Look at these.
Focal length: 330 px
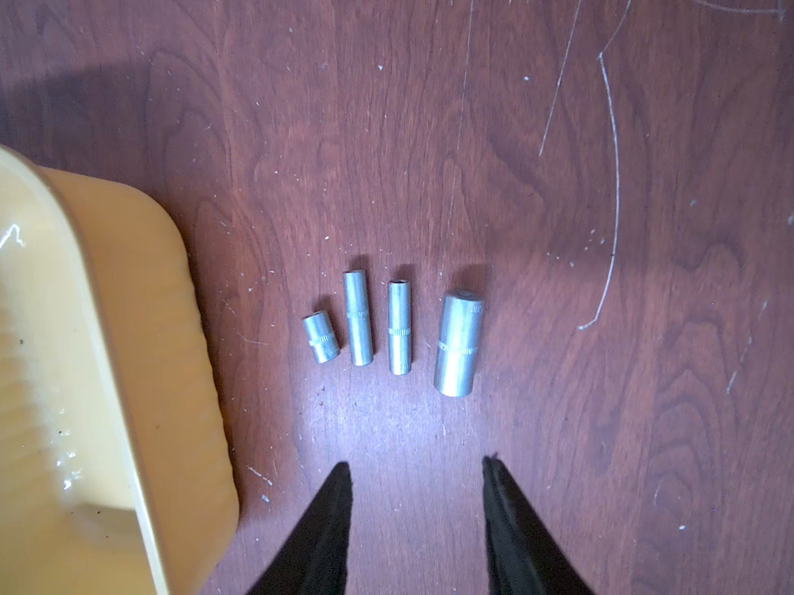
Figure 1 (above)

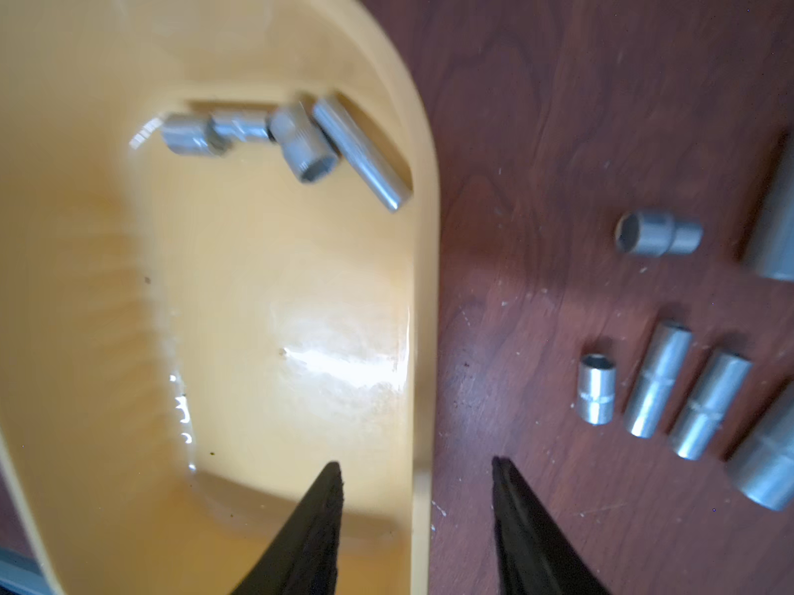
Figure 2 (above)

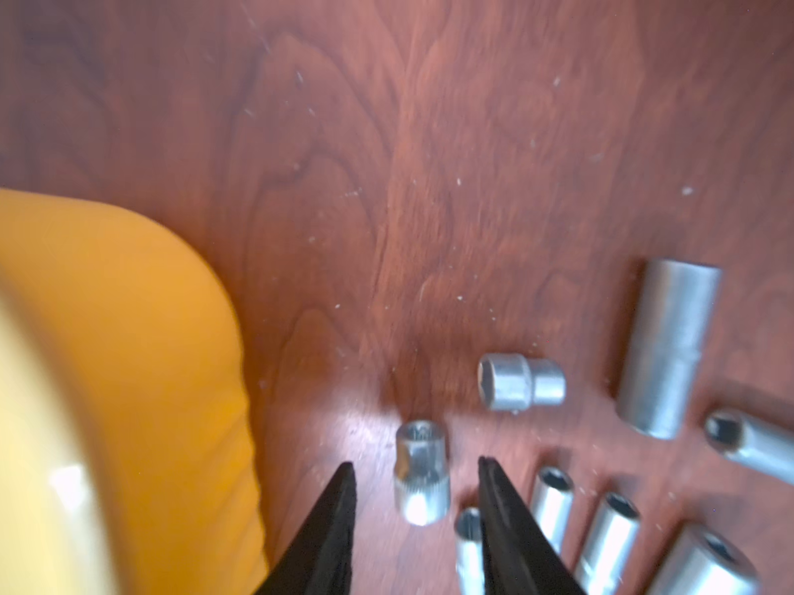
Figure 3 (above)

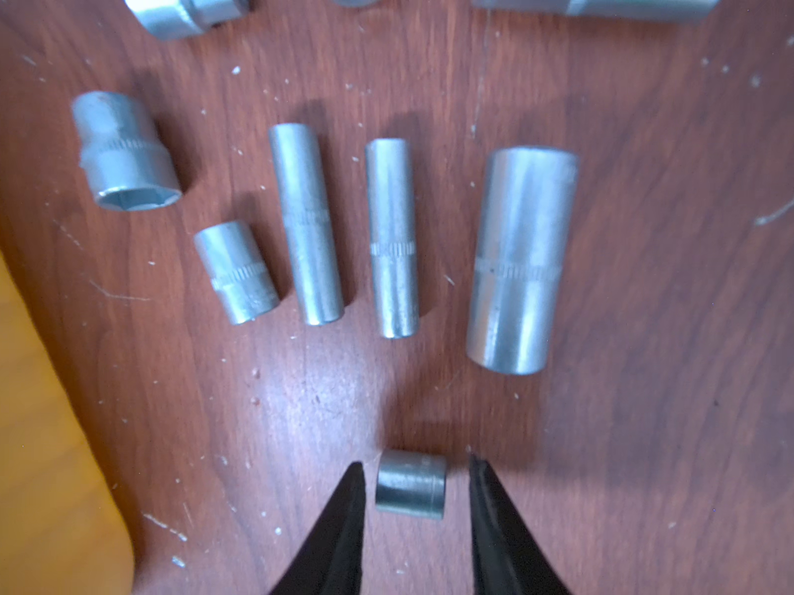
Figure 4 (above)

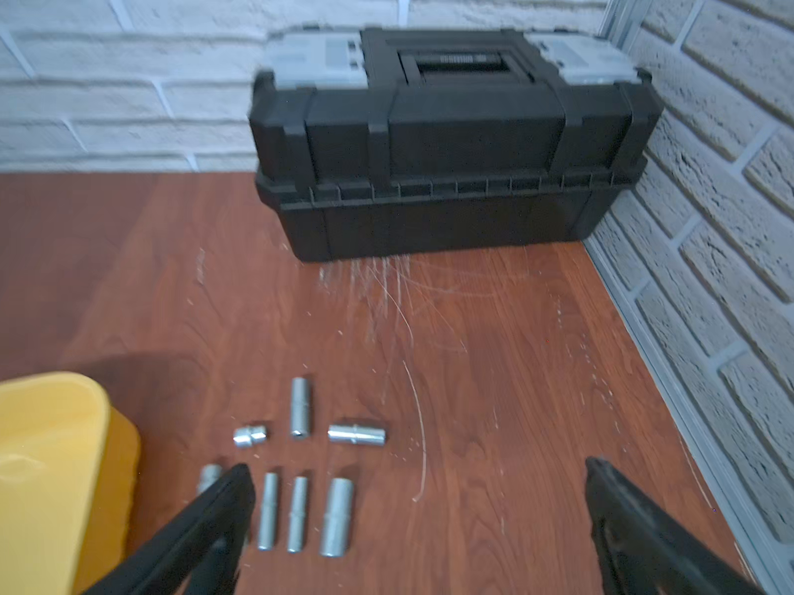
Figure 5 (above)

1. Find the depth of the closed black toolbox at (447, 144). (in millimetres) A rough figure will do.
314
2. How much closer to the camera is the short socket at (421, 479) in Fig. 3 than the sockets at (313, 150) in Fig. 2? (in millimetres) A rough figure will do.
25
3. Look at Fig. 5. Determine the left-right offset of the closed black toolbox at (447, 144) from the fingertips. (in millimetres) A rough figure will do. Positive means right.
18
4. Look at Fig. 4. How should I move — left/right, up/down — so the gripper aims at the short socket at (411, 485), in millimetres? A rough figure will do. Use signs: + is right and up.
(-4, -1)
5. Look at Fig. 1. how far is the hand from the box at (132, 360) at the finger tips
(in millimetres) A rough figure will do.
141
